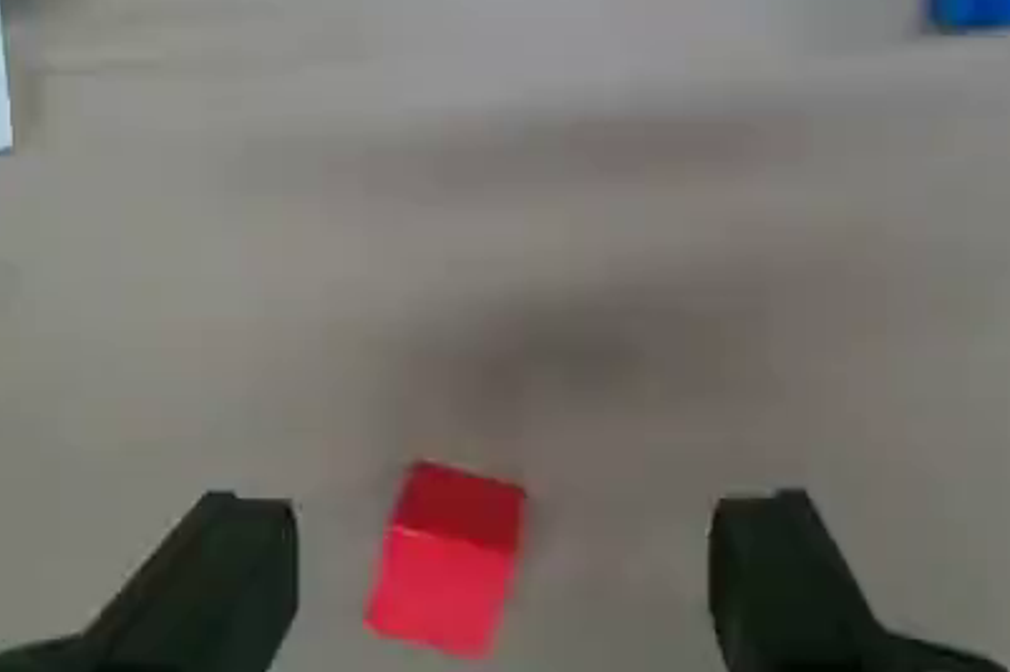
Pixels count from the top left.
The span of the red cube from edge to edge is 5.1cm.
